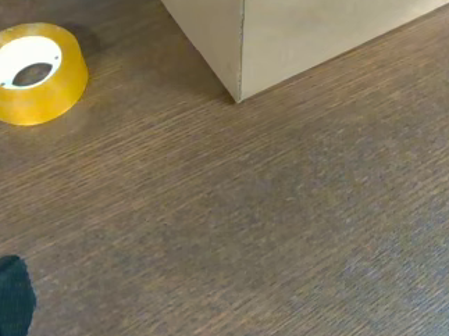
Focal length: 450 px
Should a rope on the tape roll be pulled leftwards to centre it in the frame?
no
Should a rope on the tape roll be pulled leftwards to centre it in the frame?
no
